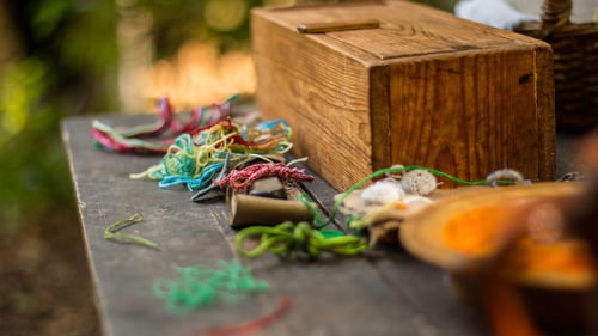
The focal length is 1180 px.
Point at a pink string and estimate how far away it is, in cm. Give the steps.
Position in the image: (260, 172)
Endpoints: (214, 181), (312, 176)
Apparent span = sqrt((312 - 214)^2 + (181 - 176)^2) = 98 px
True span ≈ 7.7 cm
Distance = focal length * true span / apparent span = 1180 * 7.7 / 98 = 92.7 cm
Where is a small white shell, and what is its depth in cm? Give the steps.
Position in the image: (383, 193)
Endpoints: (361, 196), (402, 189)
Apparent span = sqrt((402 - 361)^2 + (196 - 189)^2) = 42 px
True span ≈ 2.9 cm
Distance = focal length * true span / apparent span = 1180 * 2.9 / 42 = 81.5 cm
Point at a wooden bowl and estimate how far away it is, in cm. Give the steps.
Position in the image: (493, 240)
Endpoints: (421, 214), (593, 283)
Apparent span = sqrt((593 - 421)^2 + (283 - 214)^2) = 185 px
True span ≈ 11.5 cm
Distance = focal length * true span / apparent span = 1180 * 11.5 / 185 = 73.4 cm
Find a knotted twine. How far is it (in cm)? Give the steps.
Position in the image: (215, 151)
Endpoints: (130, 177), (290, 128)
Apparent span = sqrt((290 - 130)^2 + (177 - 128)^2) = 167 px
True span ≈ 14.1 cm
Distance = focal length * true span / apparent span = 1180 * 14.1 / 167 = 99.6 cm
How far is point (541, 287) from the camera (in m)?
0.674
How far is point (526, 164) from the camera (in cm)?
91.6
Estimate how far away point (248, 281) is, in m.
0.773
